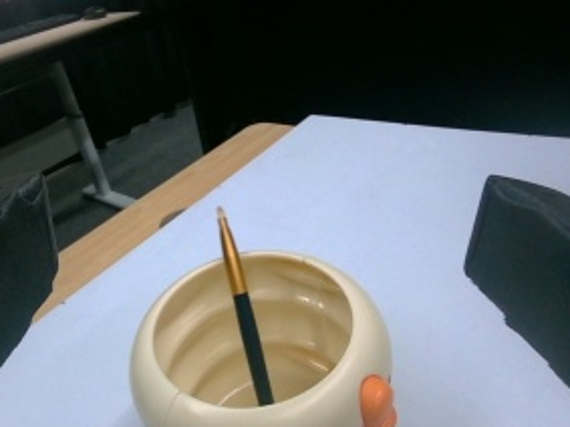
In this picture, how far from the camera is the spot at pixel (415, 293)?
12.4 in
In this picture, how far from the camera is the spot at pixel (262, 198)?
17.4 in
In this picture, how far from the camera is the spot at pixel (232, 204)?
17.3 in
In this picture, how far from the camera is the spot at pixel (256, 91)?
49.5 in
